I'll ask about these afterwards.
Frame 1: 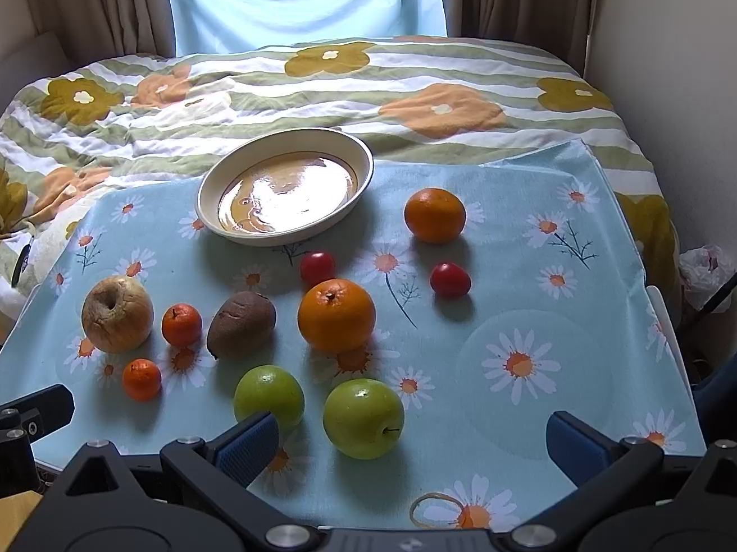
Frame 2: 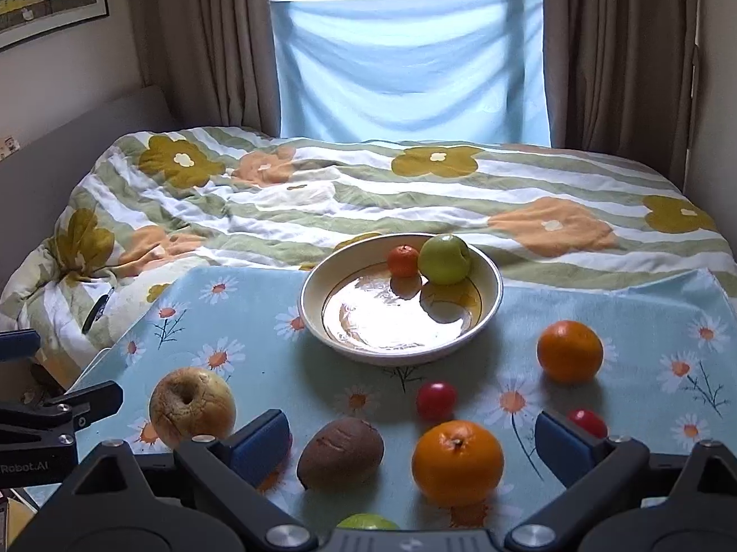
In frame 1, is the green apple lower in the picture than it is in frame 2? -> yes
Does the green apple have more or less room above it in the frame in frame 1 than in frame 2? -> more
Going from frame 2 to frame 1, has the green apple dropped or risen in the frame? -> dropped
